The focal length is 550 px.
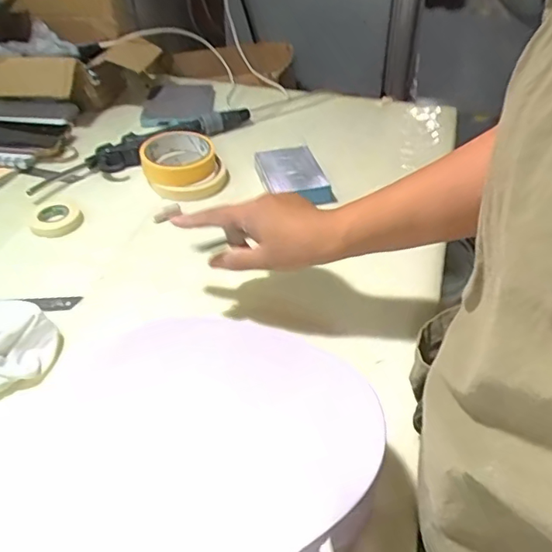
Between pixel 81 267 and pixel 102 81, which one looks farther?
pixel 102 81

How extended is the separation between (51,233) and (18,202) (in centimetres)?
7.5

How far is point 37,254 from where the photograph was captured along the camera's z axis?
0.586m

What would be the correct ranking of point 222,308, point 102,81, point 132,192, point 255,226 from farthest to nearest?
1. point 102,81
2. point 132,192
3. point 222,308
4. point 255,226

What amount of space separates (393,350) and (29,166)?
517 mm

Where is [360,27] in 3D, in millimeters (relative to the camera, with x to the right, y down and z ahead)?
(192, -568, 1262)

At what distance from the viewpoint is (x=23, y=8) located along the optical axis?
32.29 inches

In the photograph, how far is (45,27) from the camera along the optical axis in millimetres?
774

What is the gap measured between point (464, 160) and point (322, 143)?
45.7 centimetres

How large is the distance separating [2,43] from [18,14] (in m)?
0.114

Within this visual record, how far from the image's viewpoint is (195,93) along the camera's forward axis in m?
0.844

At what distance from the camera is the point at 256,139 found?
0.789 metres

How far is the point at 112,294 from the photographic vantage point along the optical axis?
1.765 ft

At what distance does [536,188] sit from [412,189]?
0.246 meters

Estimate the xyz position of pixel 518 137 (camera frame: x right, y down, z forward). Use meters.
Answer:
(0.084, -0.048, 0.192)

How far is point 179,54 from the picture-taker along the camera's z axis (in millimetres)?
1006

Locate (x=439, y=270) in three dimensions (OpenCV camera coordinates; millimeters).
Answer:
(161, -5, 543)

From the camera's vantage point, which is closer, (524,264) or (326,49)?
(524,264)

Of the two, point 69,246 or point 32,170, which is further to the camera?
point 32,170

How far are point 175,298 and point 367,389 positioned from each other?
8.00 inches

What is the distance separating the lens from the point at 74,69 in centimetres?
75.5

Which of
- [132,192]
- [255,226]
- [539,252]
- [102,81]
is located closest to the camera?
[539,252]

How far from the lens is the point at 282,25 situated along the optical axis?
103.1 cm
